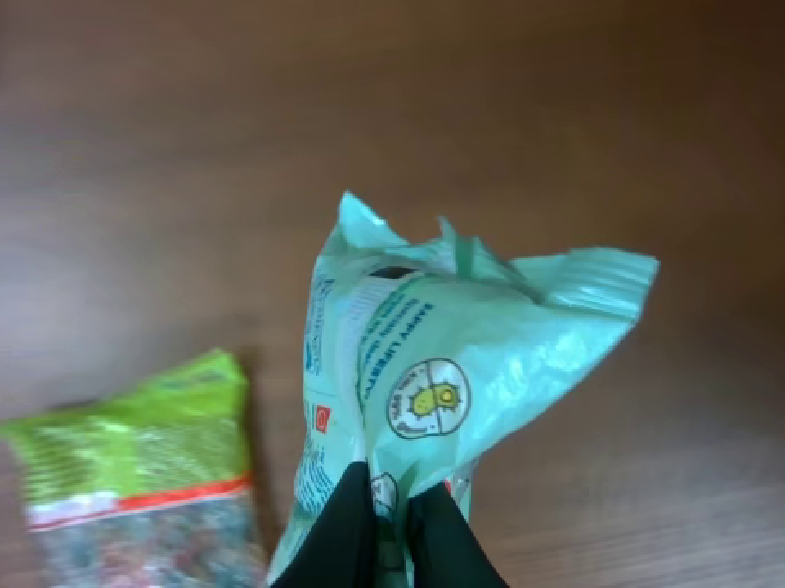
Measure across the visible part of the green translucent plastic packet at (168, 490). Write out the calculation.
Real size ≈ 12.9 cm
Opposite edges: (36, 535), (249, 463)
Apparent size = √((249 - 36)² + (535 - 463)²) = 225 px
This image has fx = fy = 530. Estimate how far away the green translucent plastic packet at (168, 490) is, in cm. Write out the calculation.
Depth = focal length × real size / apparent size = 530 × 12.9 / 225 = 30.4 cm
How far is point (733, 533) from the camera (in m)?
0.336
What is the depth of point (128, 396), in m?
0.322
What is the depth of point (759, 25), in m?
0.330
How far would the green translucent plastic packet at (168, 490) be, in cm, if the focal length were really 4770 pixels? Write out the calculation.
Depth = focal length × real size / apparent size = 4770 × 12.9 / 225 = 273.5 cm
